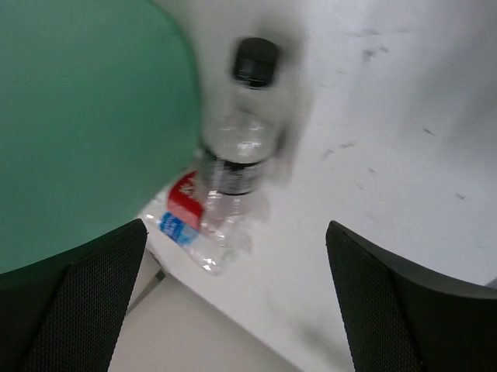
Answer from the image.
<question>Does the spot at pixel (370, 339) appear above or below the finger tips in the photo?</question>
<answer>below</answer>
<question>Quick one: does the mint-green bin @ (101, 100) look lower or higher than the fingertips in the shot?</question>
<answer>higher</answer>
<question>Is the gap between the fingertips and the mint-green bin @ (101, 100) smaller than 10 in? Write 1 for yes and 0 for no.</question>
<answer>1</answer>
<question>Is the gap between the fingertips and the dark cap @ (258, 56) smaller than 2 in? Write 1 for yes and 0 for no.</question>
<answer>0</answer>
